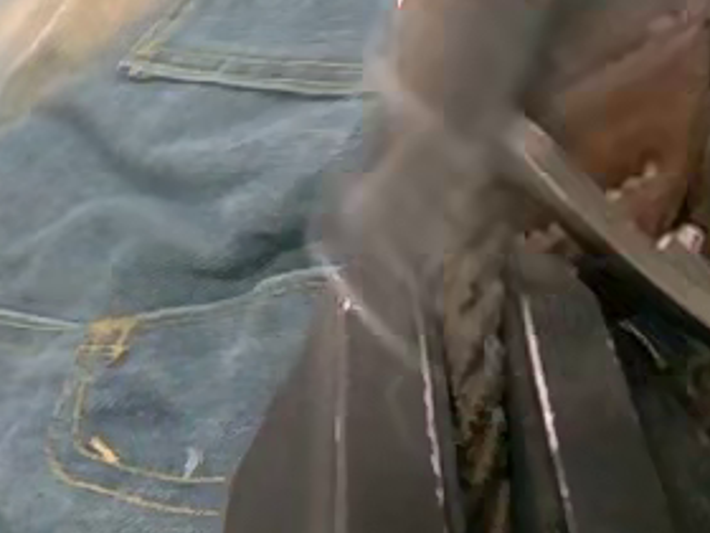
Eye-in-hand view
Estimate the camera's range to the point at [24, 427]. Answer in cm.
20.9
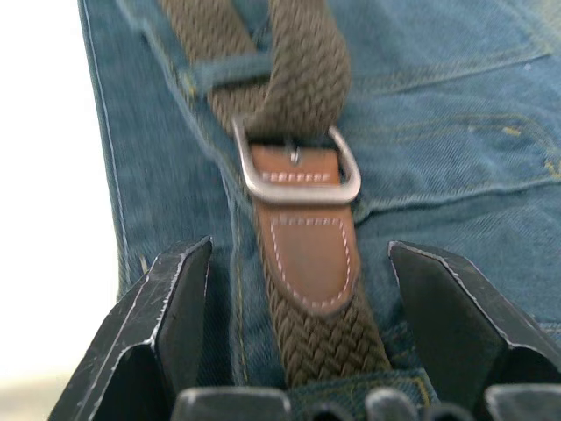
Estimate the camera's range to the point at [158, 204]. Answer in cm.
11.6
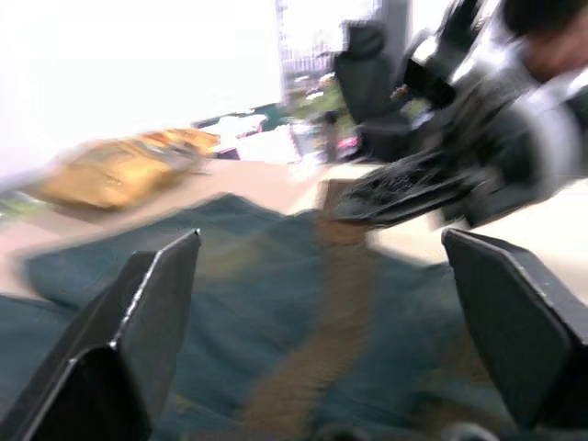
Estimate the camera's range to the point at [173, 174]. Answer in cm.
56.9
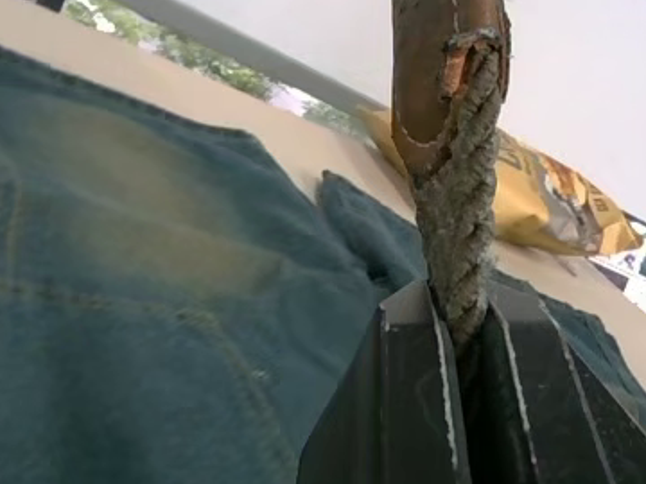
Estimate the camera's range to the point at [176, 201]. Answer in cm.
35.8
